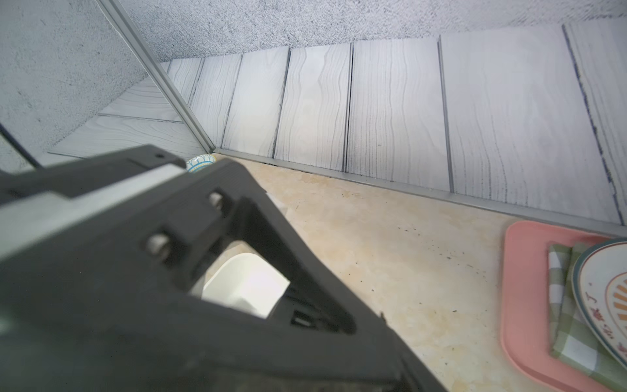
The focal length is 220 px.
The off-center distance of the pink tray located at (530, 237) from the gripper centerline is 354 mm right.
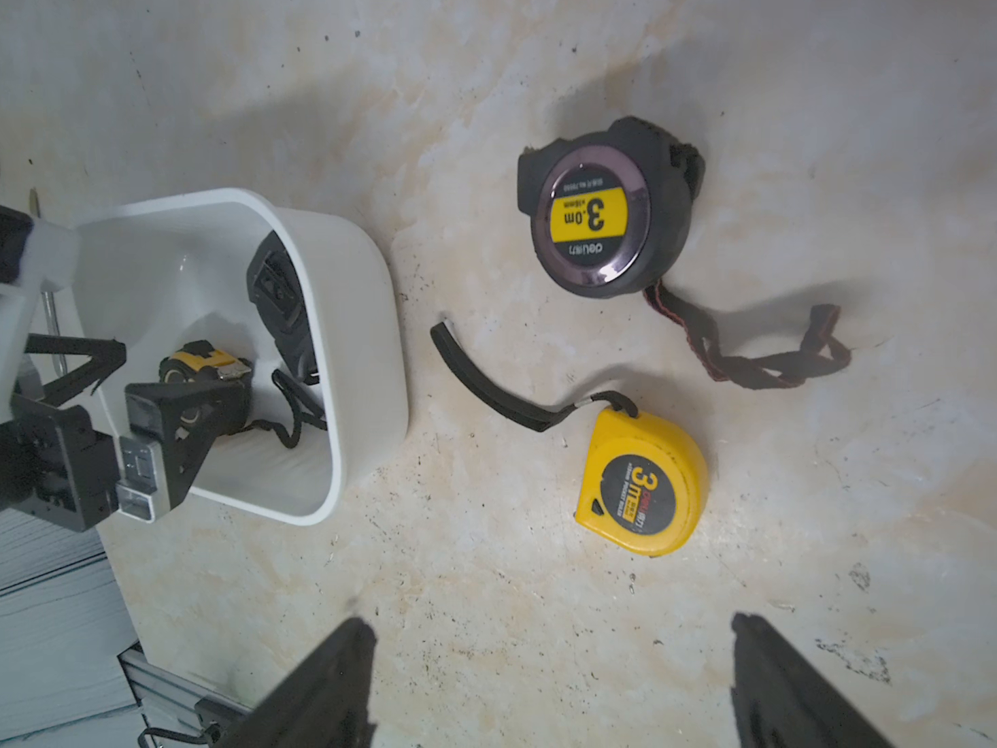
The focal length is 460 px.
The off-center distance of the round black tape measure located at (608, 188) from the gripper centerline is 17 mm right.
